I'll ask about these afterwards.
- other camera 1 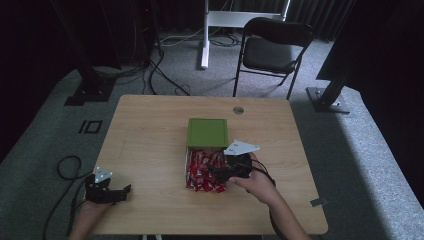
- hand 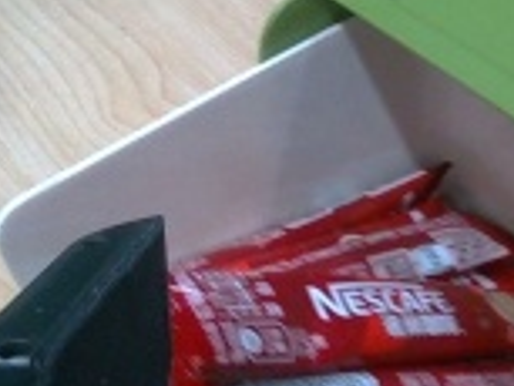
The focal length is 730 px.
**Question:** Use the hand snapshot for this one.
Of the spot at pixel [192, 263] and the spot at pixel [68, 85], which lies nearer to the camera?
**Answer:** the spot at pixel [192, 263]

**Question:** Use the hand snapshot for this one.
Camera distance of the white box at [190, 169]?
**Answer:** approx. 0.19 m

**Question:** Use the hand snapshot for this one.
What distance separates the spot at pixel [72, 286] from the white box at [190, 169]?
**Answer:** approx. 0.11 m

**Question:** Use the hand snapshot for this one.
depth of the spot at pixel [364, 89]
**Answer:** approx. 0.21 m

